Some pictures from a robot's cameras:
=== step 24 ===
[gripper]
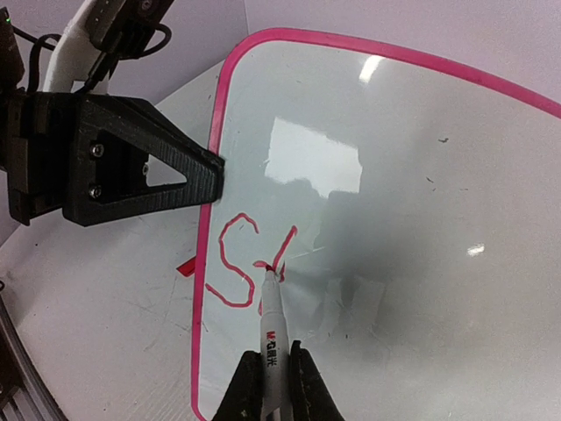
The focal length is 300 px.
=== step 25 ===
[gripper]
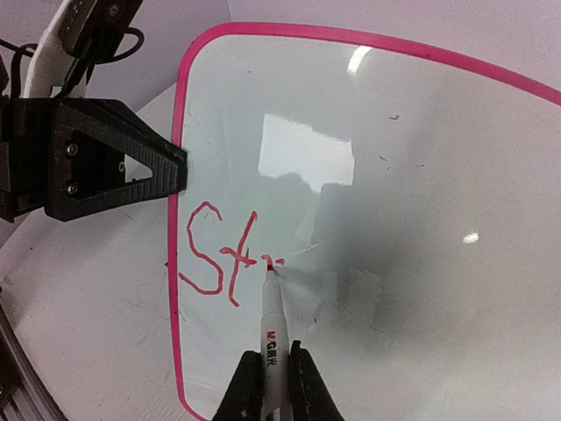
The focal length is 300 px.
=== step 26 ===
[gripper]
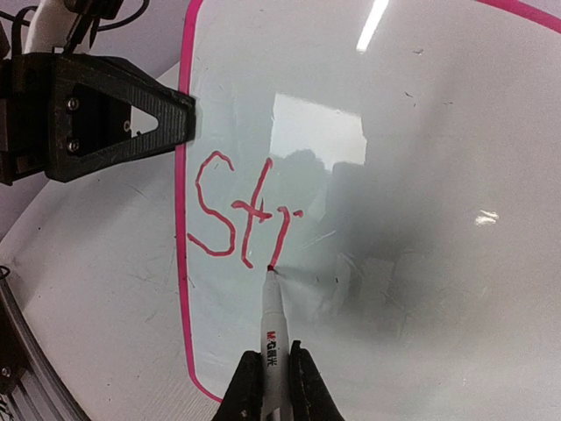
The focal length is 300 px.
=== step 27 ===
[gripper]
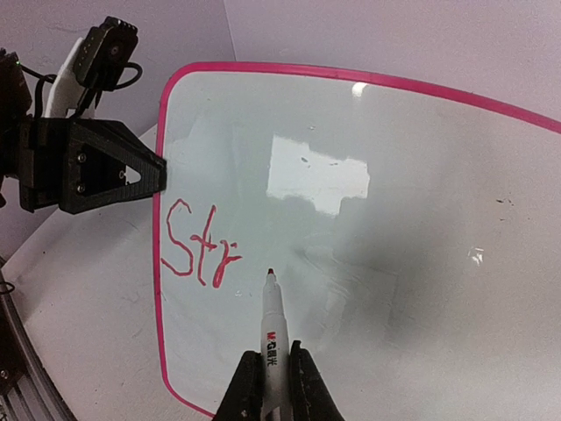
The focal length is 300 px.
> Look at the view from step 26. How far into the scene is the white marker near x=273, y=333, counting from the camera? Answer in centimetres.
9.3
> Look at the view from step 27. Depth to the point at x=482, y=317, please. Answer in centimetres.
13.5
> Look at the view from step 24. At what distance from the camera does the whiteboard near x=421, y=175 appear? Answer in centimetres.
11.4
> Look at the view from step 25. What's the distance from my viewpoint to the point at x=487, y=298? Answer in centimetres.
11.6
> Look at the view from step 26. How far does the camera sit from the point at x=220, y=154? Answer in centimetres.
13.6
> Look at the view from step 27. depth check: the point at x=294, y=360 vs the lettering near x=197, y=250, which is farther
lettering near x=197, y=250
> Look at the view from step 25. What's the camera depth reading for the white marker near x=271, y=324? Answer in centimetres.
9.8
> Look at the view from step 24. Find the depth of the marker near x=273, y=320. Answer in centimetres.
9.8
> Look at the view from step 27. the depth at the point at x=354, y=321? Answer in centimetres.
16.4
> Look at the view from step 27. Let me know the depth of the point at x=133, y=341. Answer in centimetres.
31.7
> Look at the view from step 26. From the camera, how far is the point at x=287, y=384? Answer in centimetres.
7.2
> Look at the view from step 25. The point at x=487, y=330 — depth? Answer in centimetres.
11.9
